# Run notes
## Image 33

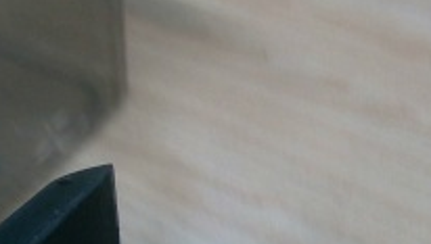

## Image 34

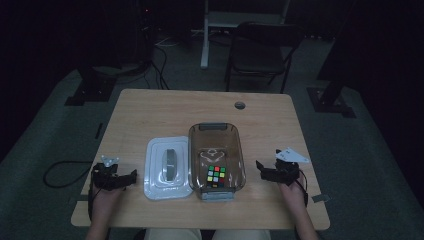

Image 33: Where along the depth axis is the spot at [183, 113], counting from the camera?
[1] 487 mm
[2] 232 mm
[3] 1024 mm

[2] 232 mm

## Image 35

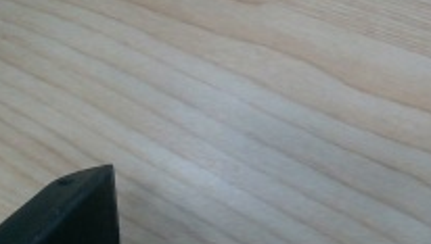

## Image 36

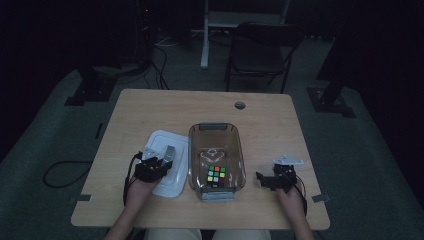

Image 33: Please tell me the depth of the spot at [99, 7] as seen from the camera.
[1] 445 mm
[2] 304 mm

[2] 304 mm

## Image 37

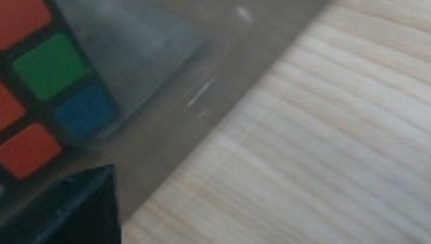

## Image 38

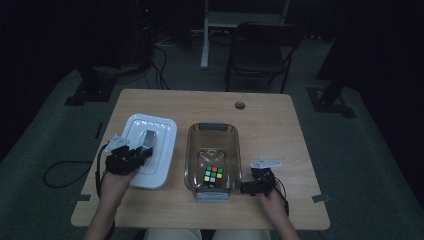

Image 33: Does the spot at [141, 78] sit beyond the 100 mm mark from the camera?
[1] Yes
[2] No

[1] Yes

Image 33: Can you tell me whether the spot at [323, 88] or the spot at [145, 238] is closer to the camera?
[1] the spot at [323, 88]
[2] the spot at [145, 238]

[2] the spot at [145, 238]

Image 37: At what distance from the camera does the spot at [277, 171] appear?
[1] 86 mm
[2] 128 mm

[2] 128 mm

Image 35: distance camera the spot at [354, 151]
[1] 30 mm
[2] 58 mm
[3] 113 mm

[3] 113 mm

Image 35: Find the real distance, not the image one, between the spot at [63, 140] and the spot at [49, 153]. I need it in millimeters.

5 mm.

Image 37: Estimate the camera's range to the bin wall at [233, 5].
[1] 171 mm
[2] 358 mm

[1] 171 mm

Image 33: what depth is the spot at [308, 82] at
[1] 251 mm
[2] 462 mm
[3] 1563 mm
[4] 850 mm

[1] 251 mm

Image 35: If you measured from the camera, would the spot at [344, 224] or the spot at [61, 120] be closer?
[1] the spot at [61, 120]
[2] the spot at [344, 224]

[2] the spot at [344, 224]

